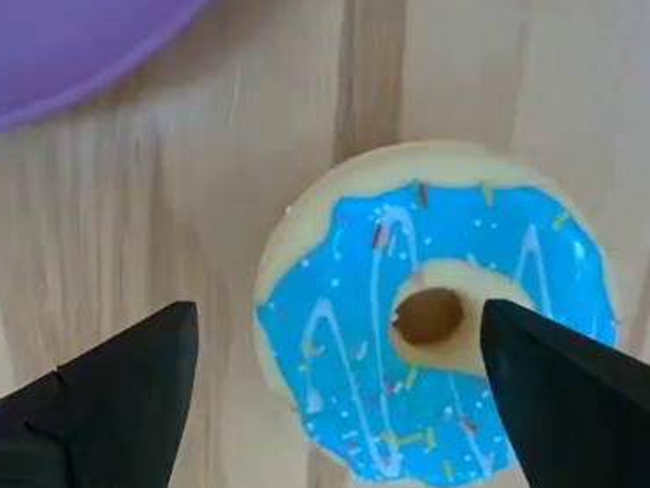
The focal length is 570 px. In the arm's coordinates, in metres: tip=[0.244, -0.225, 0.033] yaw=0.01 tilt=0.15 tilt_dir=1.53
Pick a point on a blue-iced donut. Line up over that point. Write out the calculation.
Blue-iced donut: pixel (422, 206)
Going straight down, the gripper lands at: (341, 316)
Offset right in the image ≈ 0.016 m
Offset up in the image ≈ 0.024 m
Image right, in the arm's axes = (cos(yaw), sin(yaw)) = (cos(0.01), sin(0.01)) = (1.000, 0.010)
Image up, in the arm's axes = (-sin(yaw), cos(yaw)) = (-0.010, 1.000)
Move = offset right · image right + offset up · image up = 0.016 · (1.000, 0.010) + 0.024 · (-0.010, 1.000) = (0.016, 0.024) m
Goal = tip + move = (0.244, -0.225) + (0.016, 0.024) = (0.260, -0.201) m
Distance to move = √(0.016² + 0.024²) = 0.029 m
Lined up to begin with (within 0.02 m)? 0.029 ≥ 0.02, so no
